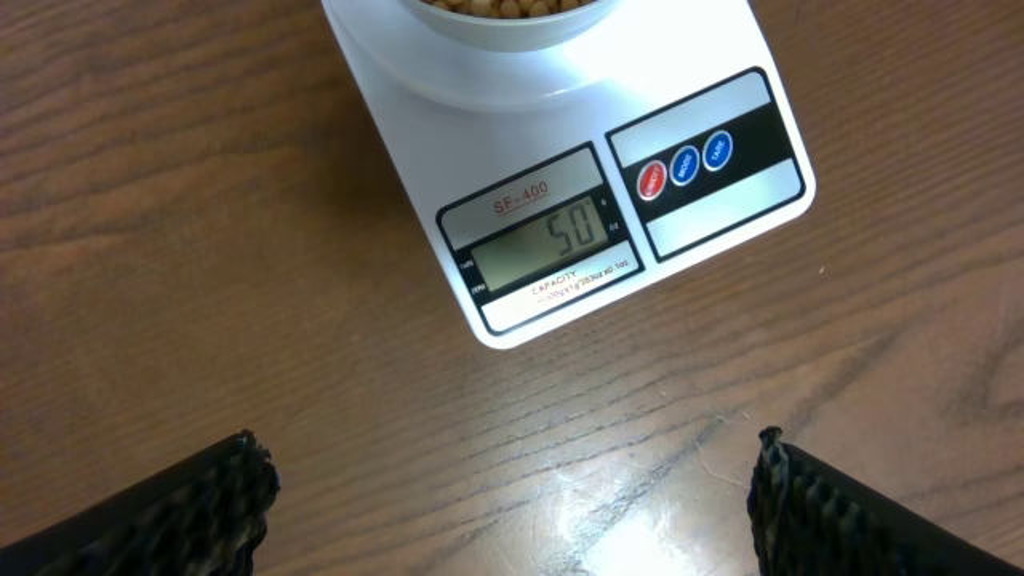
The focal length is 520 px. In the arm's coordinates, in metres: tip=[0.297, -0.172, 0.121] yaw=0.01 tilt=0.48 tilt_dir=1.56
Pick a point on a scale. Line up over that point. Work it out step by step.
Scale: pixel (599, 154)
Where the gripper would land: (508, 373)
Error right in the picture ≈ 0.034 m
Error up in the picture ≈ 0.089 m
Picture right, in the arm's axes = (cos(yaw), sin(yaw)) = (cos(0.01), sin(0.01)) = (1.000, 0.010)
Picture up, in the arm's axes = (-sin(yaw), cos(yaw)) = (-0.010, 1.000)
Move = error right × picture right + error up × picture up = 0.034 × (1.000, 0.010) + 0.089 × (-0.010, 1.000) = (0.033, 0.089) m
Goal = tip + move = (0.297, -0.172) + (0.033, 0.089) = (0.330, -0.083) m
Length of the move = √(0.033² + 0.089²) = 0.095 m
Already lined up (within 0.02 m)? 0.095 ≥ 0.02, so no
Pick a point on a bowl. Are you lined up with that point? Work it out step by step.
Bowl: pixel (524, 34)
Where the gripper would land: (508, 373)
Error right in the picture ≈ 0.002 m
Error up in the picture ≈ 0.109 m
Picture right, in the arm's axes = (cos(yaw), sin(yaw)) = (cos(0.01), sin(0.01)) = (1.000, 0.010)
Picture up, in the arm's axes = (-sin(yaw), cos(yaw)) = (-0.010, 1.000)
Move = error right × picture right + error up × picture up = 0.002 × (1.000, 0.010) + 0.109 × (-0.010, 1.000) = (0.001, 0.109) m
Goal = tip + move = (0.297, -0.172) + (0.001, 0.109) = (0.298, -0.063) m
Length of the move = √(0.001² + 0.109²) = 0.109 m
Lined up (within 0.02 m)? 0.109 ≥ 0.02, so no
